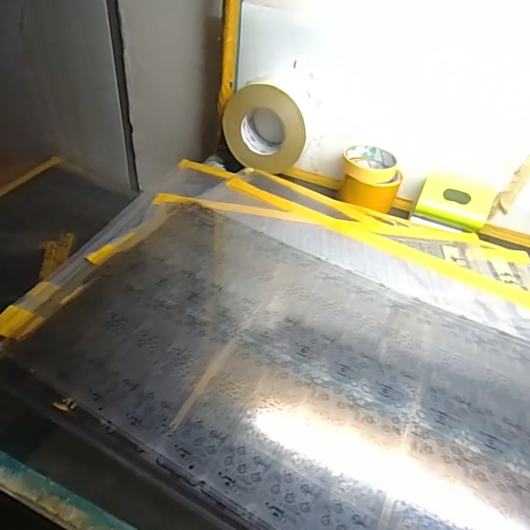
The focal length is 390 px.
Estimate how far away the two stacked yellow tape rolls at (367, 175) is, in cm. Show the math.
Edges: (370, 145), (370, 210)
Physical span ≈ 10.5 cm
Span in the image = 210 - 145 = 65 px
Depth = focal length × physical span / span in the image = 390 × 10.5 / 65 = 63.0 cm
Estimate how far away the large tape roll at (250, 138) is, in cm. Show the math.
Edges: (264, 82), (264, 171)
Physical span ≈ 15.1 cm
Span in the image = 171 - 82 = 89 px
Depth = focal length × physical span / span in the image = 390 × 15.1 / 89 = 66.2 cm
